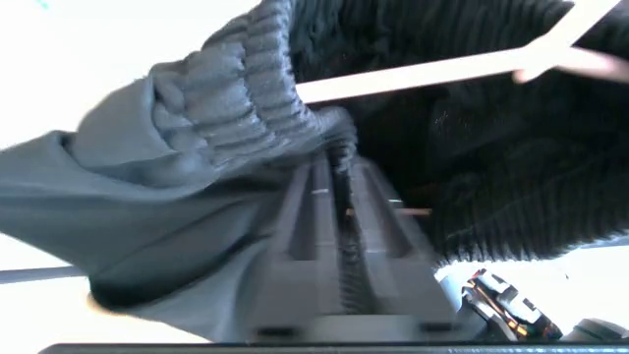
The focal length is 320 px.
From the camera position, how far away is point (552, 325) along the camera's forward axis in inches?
30.09

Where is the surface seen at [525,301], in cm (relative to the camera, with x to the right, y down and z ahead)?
(54.7, 31.6, 81.0)

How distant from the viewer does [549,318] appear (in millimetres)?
763

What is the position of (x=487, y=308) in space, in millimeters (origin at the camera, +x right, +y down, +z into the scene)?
(473, 349, 849)

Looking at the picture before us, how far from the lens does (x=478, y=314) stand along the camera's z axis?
83.9 cm

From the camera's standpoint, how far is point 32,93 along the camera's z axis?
58.5cm

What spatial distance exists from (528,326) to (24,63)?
49.18 inches

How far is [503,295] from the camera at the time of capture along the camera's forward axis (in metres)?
0.867

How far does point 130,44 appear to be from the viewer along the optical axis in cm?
65.6

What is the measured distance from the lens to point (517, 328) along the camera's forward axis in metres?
0.871

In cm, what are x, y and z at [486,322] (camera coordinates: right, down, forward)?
(45.5, 37.3, 82.0)

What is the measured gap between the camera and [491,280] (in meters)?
0.886

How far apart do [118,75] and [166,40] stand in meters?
0.129

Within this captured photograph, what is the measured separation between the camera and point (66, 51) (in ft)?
1.891

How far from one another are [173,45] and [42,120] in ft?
0.992
